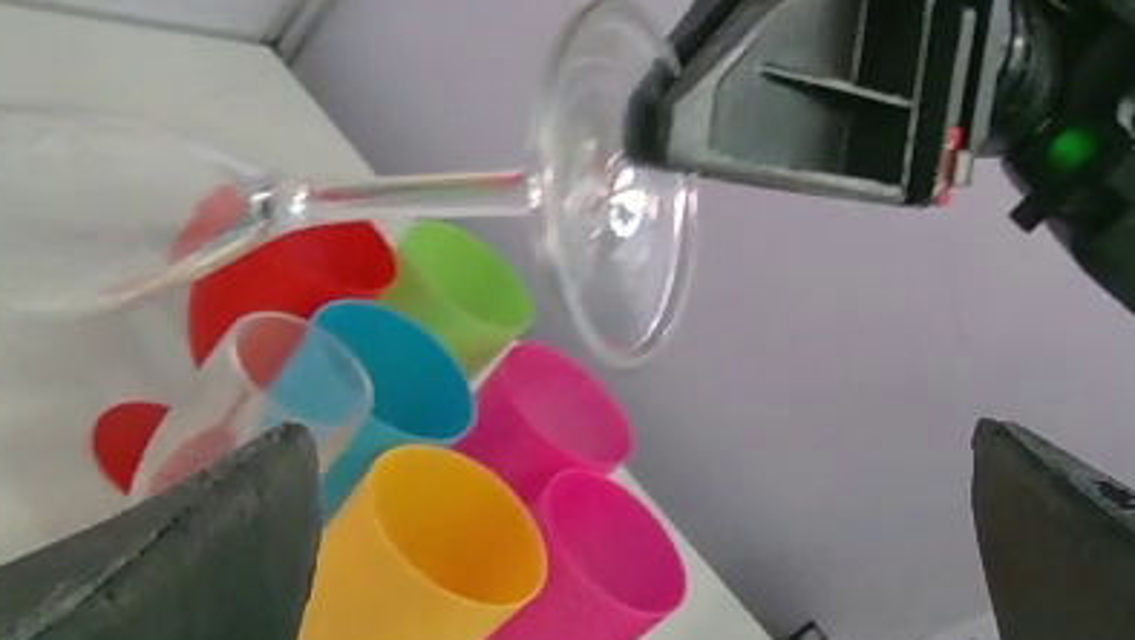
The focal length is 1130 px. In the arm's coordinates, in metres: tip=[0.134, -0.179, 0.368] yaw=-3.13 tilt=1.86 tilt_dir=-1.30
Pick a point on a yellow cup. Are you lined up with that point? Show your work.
Yellow cup: pixel (378, 629)
Where the gripper would land if lowered vertically: below the picture
Offset right in the picture ≈ 0.060 m
Offset up in the picture ≈ 0.196 m
Picture right, in the arm's axes = (cos(yaw), sin(yaw)) = (cos(-3.13), sin(-3.13)) = (-1.000, -0.012)
Picture up, in the arm's axes = (-sin(yaw), cos(yaw)) = (0.012, -1.000)
Move = offset right * picture right + offset up * picture up = 0.060 * (-1.000, -0.012) + 0.196 * (0.012, -1.000) = (-0.058, -0.197) m
Goal = tip + move = (0.134, -0.179) + (-0.058, -0.197) = (0.076, -0.376) m
Distance to move = sqrt((-0.058)^2 + (-0.197)^2) = 0.205 m
Lined up (within 0.02 m)? 0.205 >= 0.02, so no
